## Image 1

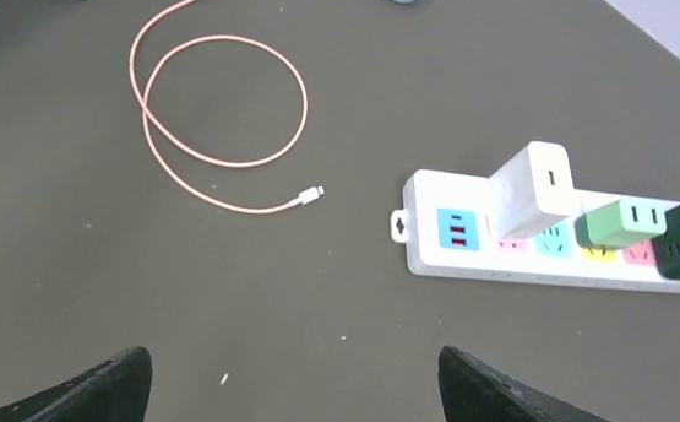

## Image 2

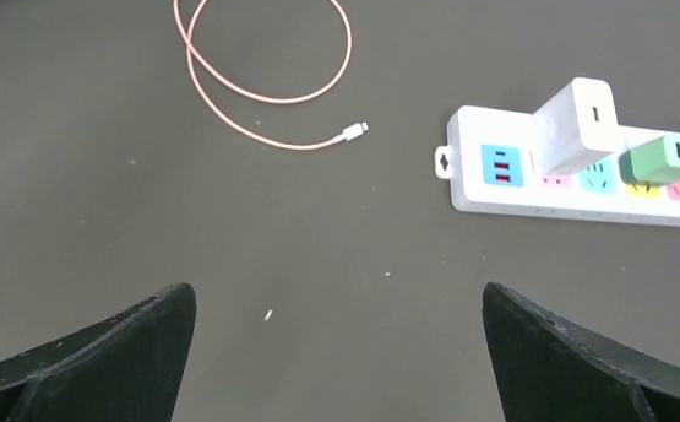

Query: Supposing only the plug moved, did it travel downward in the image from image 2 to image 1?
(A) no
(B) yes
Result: (B) yes
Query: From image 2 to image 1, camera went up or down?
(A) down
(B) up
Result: (B) up
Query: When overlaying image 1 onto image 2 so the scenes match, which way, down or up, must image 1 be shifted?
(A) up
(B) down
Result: (A) up
